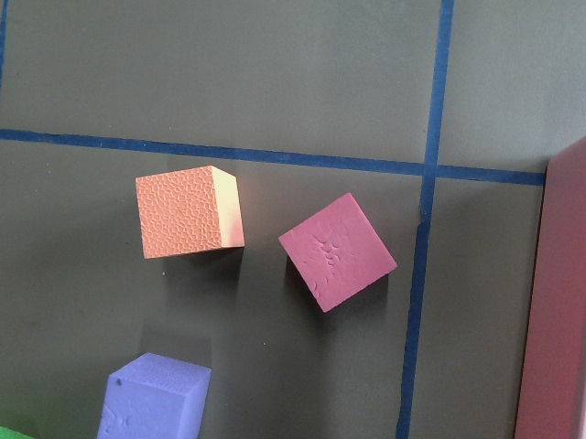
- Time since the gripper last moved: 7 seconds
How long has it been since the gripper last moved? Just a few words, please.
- 7 seconds
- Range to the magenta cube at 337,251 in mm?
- roughly 292 millimeters
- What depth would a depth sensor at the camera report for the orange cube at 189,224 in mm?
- roughly 303 millimeters
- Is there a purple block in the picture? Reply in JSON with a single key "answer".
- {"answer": "yes"}
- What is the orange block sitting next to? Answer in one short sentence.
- The orange block is next to the magenta block.
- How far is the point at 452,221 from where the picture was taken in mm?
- roughly 338 millimeters
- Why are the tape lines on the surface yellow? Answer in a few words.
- They're blue, not yellow.
